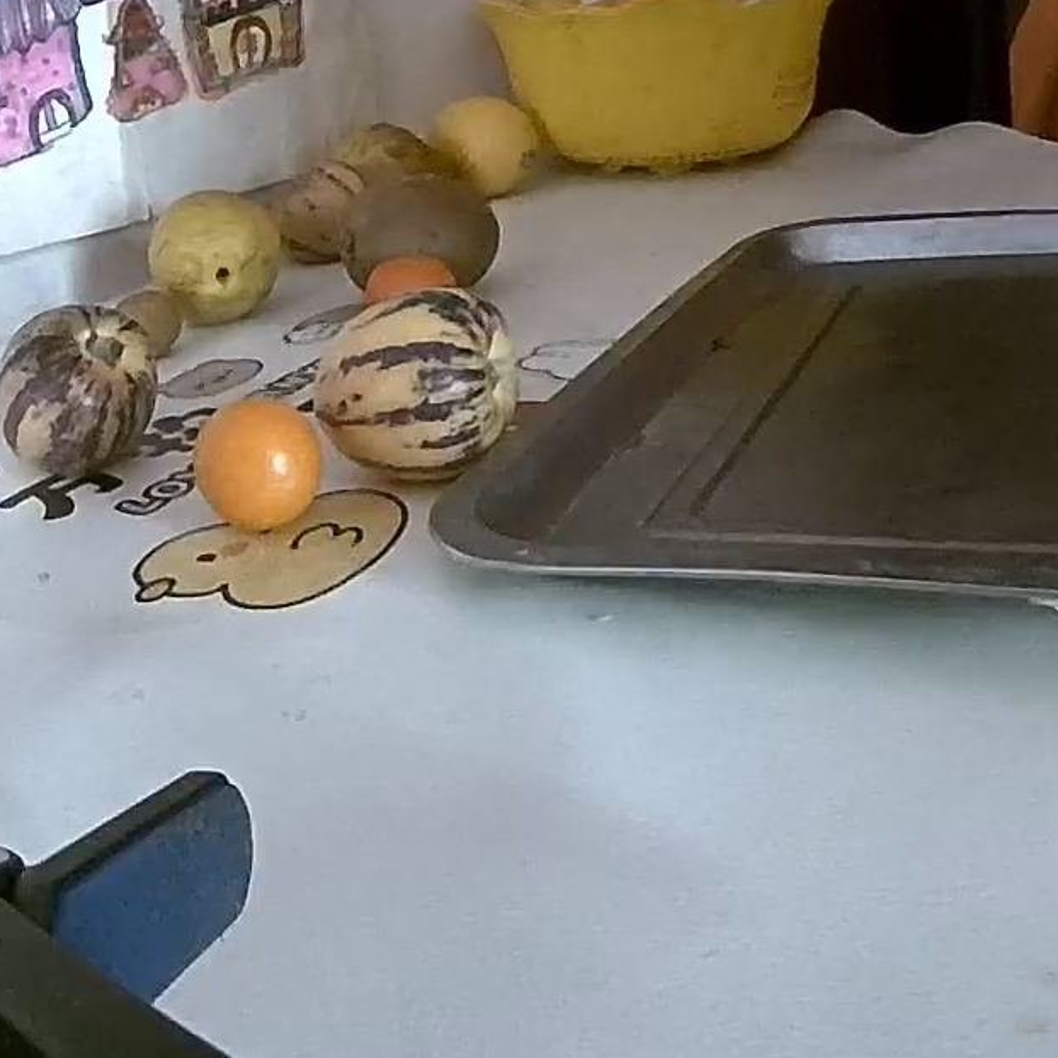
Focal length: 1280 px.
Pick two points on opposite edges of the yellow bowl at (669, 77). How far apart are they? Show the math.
Physical span ≈ 16.7 cm
Opposite edges: (514, 89), (816, 70)
Span in the image = √((816 − 514)² + (89 − 70)²) = 303 px
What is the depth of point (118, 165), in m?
0.517
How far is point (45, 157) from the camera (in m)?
0.484
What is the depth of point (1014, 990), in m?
0.161
